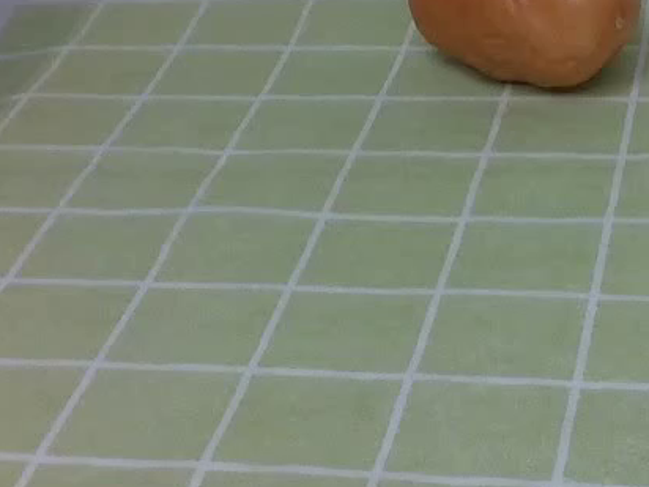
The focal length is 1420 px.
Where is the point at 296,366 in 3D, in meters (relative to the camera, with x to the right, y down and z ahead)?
(-0.008, 0.035, 0.404)

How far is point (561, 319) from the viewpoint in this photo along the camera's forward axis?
0.401 metres

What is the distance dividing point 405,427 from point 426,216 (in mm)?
100

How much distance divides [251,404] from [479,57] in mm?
175

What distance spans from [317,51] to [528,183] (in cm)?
13.2

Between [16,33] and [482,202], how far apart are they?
24.6 centimetres

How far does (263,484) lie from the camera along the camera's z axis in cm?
36.6

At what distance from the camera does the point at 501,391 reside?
38.0cm

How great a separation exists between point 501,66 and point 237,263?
12.6cm

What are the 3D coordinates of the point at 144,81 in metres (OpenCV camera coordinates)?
(-0.068, -0.062, 0.561)

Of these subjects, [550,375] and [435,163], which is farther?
[435,163]

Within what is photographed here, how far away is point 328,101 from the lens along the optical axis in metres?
0.526

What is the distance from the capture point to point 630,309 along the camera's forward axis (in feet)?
1.311

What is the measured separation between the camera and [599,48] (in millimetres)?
484

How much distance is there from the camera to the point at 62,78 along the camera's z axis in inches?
22.59

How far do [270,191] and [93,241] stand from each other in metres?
0.059

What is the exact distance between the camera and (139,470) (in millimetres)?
379

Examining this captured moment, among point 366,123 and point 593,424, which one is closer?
point 593,424

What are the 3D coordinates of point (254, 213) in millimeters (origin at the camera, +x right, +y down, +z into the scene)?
(-23, -10, 472)

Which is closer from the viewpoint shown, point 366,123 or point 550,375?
point 550,375

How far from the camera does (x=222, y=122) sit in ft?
1.727
